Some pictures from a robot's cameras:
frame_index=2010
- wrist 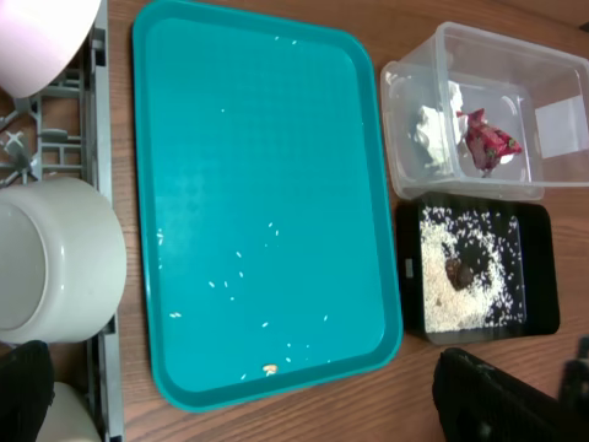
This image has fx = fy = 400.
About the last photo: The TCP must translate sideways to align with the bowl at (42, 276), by 4.7 inches left.
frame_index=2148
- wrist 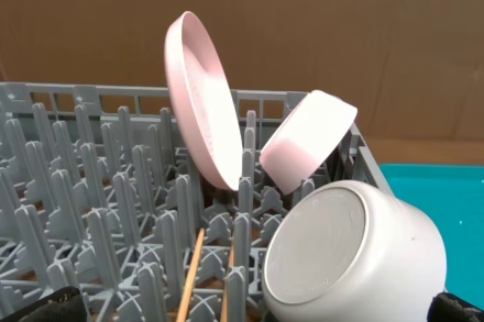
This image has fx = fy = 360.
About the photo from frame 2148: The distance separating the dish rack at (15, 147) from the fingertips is 17.6 inches.
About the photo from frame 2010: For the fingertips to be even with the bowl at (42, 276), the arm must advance 5.0 inches.
